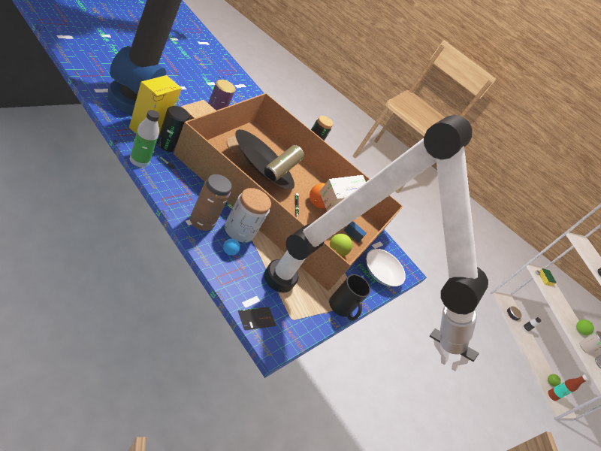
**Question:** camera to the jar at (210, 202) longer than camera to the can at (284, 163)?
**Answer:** no

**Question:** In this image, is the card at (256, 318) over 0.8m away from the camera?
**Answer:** yes

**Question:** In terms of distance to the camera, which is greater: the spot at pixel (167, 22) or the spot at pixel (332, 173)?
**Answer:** Measured from the camera, the farther of the spot at pixel (167, 22) and the spot at pixel (332, 173) is the spot at pixel (332, 173).

